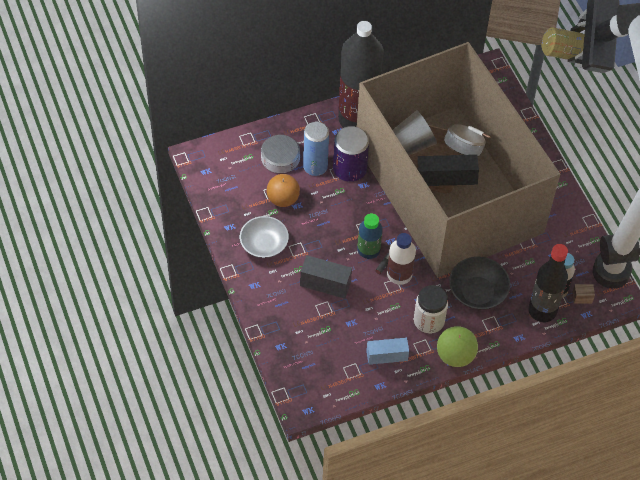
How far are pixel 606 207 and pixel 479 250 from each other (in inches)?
50.57

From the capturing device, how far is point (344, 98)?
129.79 inches

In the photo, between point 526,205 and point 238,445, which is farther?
point 238,445

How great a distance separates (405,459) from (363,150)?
0.771 meters

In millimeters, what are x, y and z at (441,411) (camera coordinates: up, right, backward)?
(-297, 210, -2632)

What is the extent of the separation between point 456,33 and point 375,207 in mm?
536

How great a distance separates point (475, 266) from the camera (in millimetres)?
3175

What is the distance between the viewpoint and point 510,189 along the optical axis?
10.832 ft

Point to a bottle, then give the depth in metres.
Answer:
(370,237), 3.134 metres

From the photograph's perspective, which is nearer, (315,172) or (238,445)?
(315,172)

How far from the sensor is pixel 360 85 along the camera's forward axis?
317.7 cm

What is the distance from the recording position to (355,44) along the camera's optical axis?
316.3 centimetres

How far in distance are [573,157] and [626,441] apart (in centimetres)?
150.0

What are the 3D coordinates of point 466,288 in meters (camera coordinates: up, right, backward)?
(-0.101, 0.305, -3.163)

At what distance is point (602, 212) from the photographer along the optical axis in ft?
14.244

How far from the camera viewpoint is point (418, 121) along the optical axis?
10.551 feet

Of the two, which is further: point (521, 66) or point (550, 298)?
point (521, 66)

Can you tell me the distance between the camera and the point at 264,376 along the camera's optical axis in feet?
10.000

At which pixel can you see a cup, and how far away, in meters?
[414, 134], 3.214 meters
